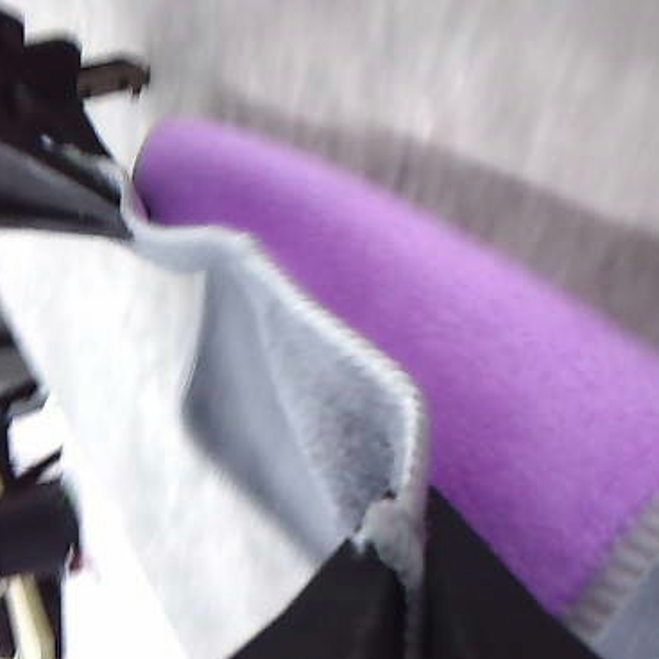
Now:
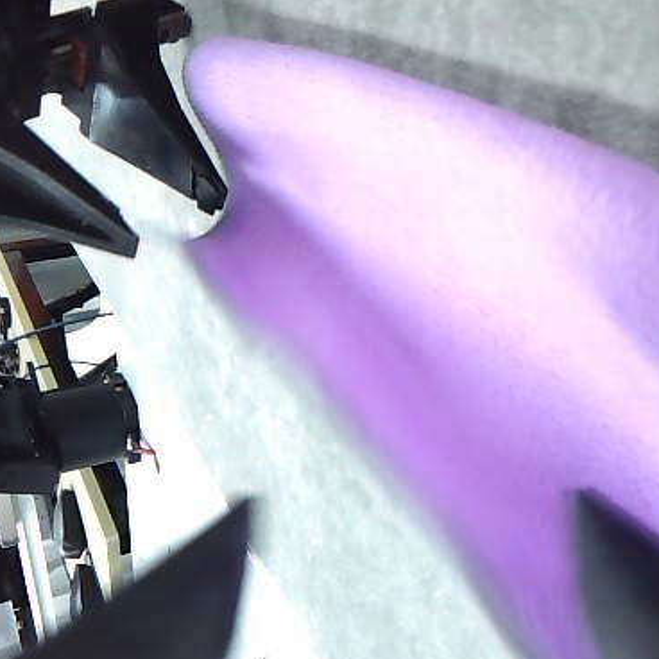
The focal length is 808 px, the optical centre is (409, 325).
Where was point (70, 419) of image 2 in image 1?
[9, 531]
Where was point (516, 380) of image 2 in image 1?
hidden
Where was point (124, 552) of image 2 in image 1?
out of view
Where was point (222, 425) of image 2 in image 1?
[168, 549]
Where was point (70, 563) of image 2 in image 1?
out of view
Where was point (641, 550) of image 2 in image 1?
on the gripper
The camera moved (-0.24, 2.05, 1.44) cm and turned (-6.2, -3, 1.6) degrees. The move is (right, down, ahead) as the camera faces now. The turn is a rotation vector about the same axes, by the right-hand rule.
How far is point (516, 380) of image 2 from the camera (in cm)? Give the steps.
Same point in image 1: hidden, so can't triangulate
Depth by eye ≈ 18.2 cm
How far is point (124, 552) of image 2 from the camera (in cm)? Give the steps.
Same point in image 1: out of view, so can't triangulate
Depth by eye ≈ 96.8 cm
